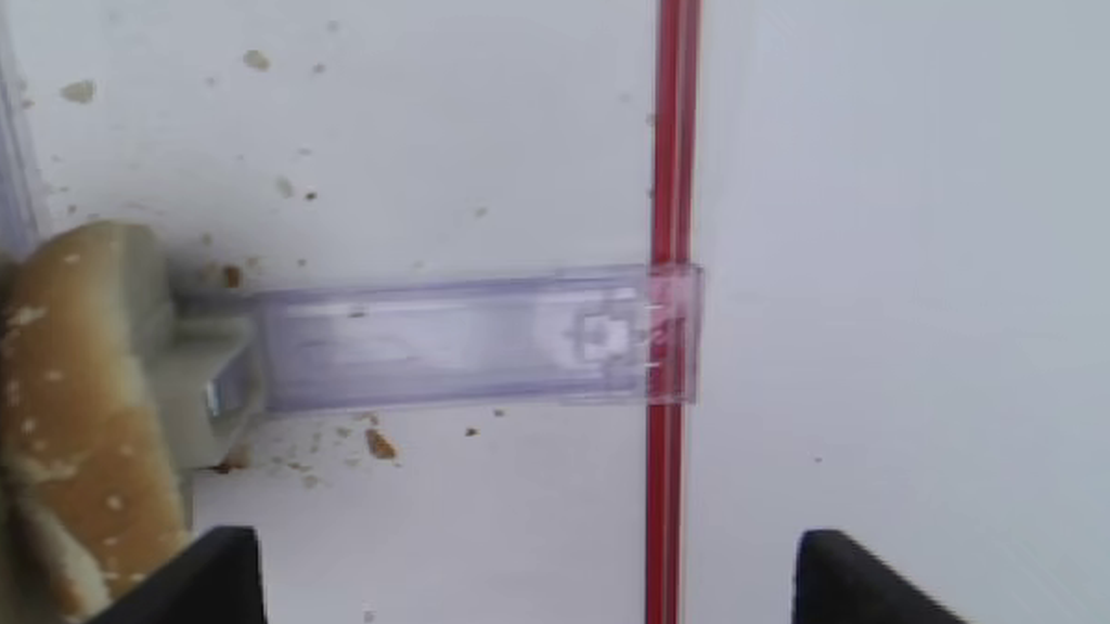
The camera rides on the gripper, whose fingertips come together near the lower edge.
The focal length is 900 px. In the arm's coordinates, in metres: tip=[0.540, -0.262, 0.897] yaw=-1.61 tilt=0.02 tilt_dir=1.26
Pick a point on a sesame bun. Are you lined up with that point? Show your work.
Sesame bun: at (90, 312)
Going straight down, the gripper lands at: (533, 297)
Gap right in the picture ≈ -0.078 m
Gap up in the picture ≈ 0.021 m
Picture right, in the arm's axes = (cos(yaw), sin(yaw)) = (cos(-1.61), sin(-1.61)) = (-0.039, -0.999)
Picture up, in the arm's axes = (-sin(yaw), cos(yaw)) = (0.999, -0.039)
Move = gap right × picture right + gap up × picture up = -0.078 × (-0.039, -0.999) + 0.021 × (0.999, -0.039) = (0.024, 0.077) m
Target = tip + move = (0.540, -0.262) + (0.024, 0.077) = (0.564, -0.185) m
Distance to move = √(0.024² + 0.077²) = 0.081 m
Lined up (within 0.02 m)? 0.081 ≥ 0.02, so no
